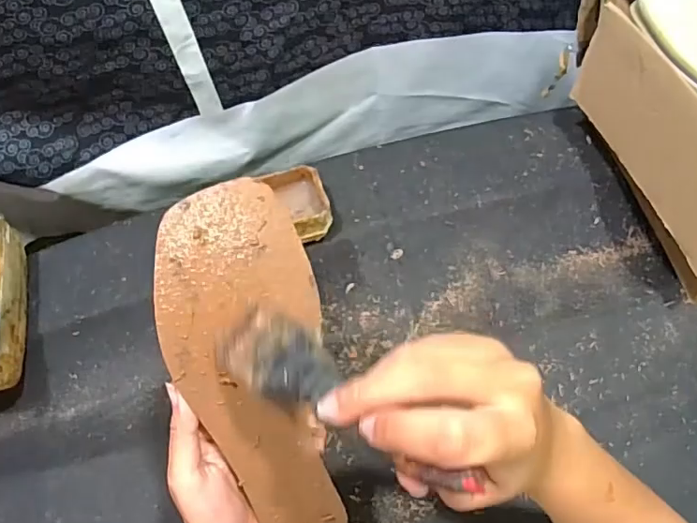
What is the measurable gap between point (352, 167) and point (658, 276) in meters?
0.333

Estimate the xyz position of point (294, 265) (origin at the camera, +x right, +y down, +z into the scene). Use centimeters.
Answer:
(-2.9, 0.2, 30.9)

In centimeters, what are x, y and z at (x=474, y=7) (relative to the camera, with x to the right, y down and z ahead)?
(17.6, -34.1, 70.9)

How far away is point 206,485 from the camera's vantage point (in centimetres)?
29.0

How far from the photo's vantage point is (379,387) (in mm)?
207

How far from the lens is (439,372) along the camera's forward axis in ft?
0.674

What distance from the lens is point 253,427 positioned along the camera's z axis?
1.002 feet

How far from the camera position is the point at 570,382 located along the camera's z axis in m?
0.464

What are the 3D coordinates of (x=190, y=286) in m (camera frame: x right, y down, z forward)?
(-0.081, 0.012, 0.292)

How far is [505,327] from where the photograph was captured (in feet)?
1.657

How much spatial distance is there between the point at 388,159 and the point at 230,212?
1.035ft

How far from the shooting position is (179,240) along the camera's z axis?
11.51 inches

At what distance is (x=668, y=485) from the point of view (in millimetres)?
412

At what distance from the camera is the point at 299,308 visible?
304 mm
